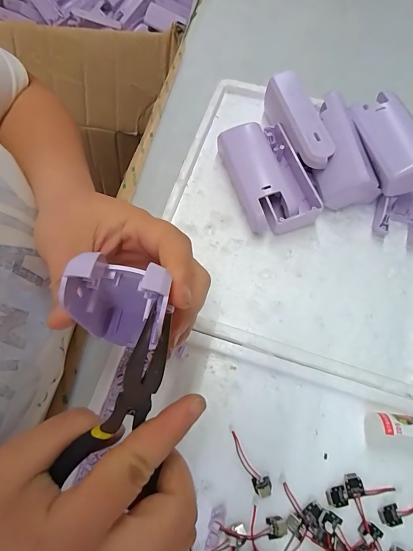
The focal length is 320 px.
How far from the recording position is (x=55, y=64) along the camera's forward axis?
0.459 meters

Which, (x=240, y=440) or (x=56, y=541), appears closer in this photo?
(x=56, y=541)

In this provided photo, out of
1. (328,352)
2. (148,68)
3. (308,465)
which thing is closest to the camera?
(308,465)

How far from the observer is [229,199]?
1.046 feet

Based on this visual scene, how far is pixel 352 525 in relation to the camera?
0.727ft

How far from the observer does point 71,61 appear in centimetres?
45.6

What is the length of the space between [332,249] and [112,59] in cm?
40.5

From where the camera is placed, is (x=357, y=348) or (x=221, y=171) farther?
(x=221, y=171)

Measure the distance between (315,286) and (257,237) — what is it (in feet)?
0.223

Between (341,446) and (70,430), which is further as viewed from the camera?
(341,446)

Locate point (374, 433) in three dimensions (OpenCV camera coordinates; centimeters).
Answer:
(12.6, 11.9, 24.2)

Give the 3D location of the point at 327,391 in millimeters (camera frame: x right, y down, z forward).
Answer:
(96, 92, 254)

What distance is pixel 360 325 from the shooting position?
272mm

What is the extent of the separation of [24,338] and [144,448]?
11.1cm

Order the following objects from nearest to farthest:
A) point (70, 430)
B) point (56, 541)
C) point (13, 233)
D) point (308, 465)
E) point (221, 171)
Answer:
point (56, 541) → point (70, 430) → point (13, 233) → point (308, 465) → point (221, 171)

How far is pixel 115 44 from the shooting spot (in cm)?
44.1

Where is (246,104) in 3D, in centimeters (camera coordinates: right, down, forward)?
(4.4, -19.0, 35.8)

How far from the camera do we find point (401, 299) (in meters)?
0.276

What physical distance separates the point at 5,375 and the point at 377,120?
35.6 cm

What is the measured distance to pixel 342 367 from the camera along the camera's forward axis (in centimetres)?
25.3

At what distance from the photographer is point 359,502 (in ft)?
0.748

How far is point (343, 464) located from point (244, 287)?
0.502ft

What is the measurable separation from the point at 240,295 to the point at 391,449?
0.161 metres
